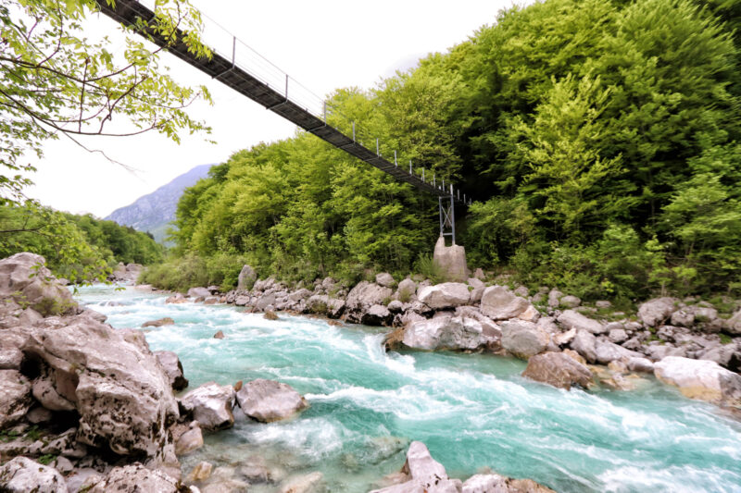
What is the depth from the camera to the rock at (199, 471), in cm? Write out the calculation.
Edges: (209, 462), (192, 484)
Real size parallel to the image plane ≈ 33.9 cm
Size in pixels = sqrt((209 - 192)^2 + (484 - 462)^2) = 28 px
Focal length ≈ 280 px
Depth = focal length * real size / size in pixels = 280 * 33.9 / 28 = 339.0 cm
